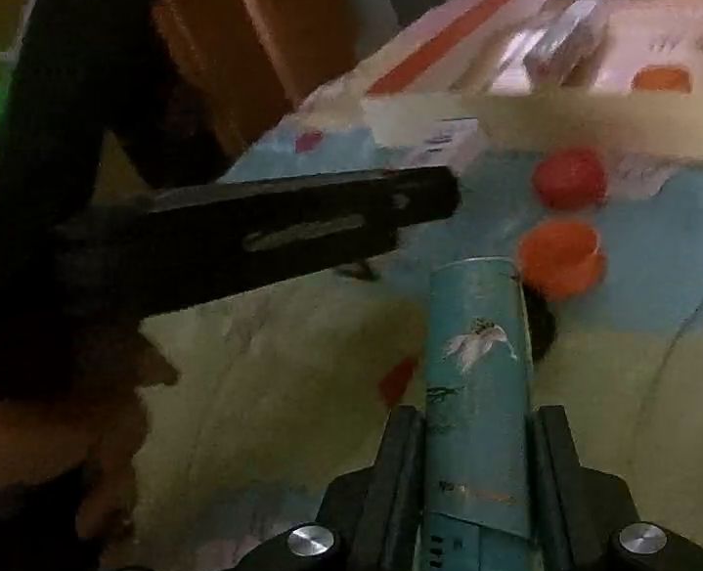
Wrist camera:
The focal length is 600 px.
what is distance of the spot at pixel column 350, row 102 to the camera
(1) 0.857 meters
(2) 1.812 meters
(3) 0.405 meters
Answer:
3
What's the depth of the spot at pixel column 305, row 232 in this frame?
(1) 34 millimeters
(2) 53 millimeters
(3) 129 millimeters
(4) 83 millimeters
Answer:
3
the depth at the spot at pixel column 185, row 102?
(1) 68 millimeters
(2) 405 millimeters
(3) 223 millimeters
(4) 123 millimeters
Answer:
2
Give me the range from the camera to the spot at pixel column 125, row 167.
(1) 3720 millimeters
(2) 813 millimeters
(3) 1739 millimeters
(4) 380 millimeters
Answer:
4
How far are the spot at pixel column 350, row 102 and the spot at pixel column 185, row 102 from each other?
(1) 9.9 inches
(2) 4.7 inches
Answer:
2
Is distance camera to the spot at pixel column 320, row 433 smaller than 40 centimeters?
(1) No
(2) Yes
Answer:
2
